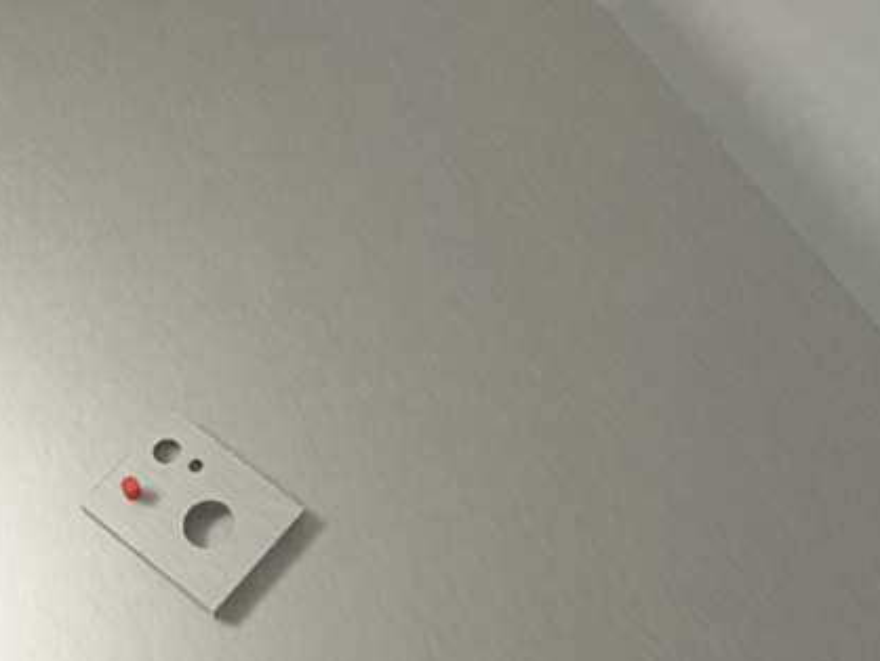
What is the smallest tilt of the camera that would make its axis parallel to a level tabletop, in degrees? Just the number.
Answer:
60
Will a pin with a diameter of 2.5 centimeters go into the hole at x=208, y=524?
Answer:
Yes
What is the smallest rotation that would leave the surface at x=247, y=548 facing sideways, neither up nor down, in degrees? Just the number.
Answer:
90
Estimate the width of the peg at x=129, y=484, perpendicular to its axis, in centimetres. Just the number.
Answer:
1.2
